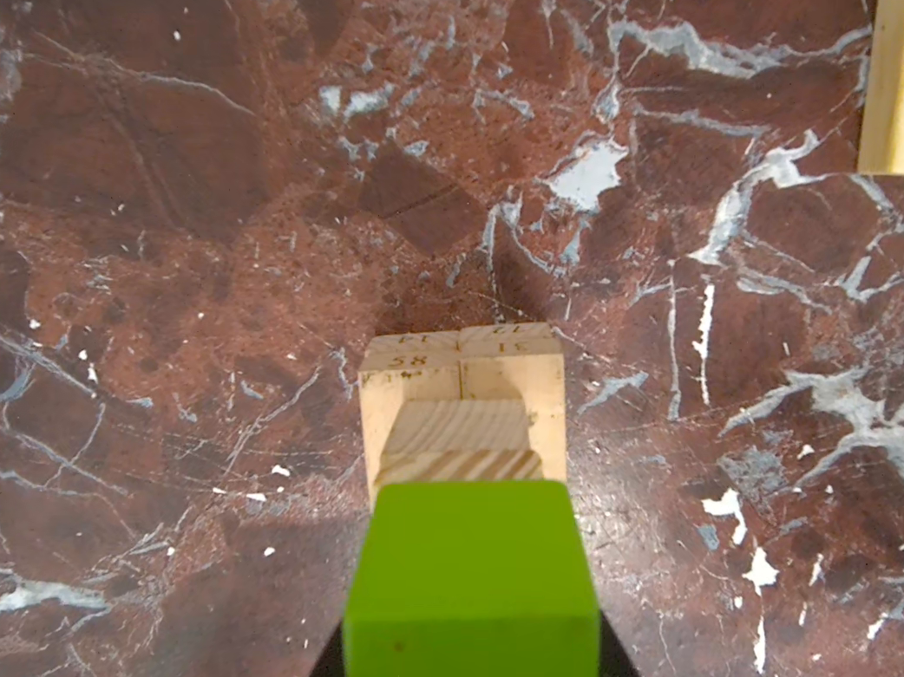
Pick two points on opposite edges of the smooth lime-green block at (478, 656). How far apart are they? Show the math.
Actual size ≈ 3.0 cm
Edge pixels: (344, 656), (598, 656)
Size in the image = 598 − 344 = 254 px
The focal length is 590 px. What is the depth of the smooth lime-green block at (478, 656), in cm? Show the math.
Distance = focal length × actual size / size in the image = 590 × 3.0 / 254 = 7.0 cm
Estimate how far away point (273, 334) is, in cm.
16.9
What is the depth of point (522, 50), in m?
0.153
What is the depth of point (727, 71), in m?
0.153
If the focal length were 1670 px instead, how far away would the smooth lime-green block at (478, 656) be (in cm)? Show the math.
Distance = focal length × actual size / size in the image = 1670 × 3.0 / 254 = 19.7 cm
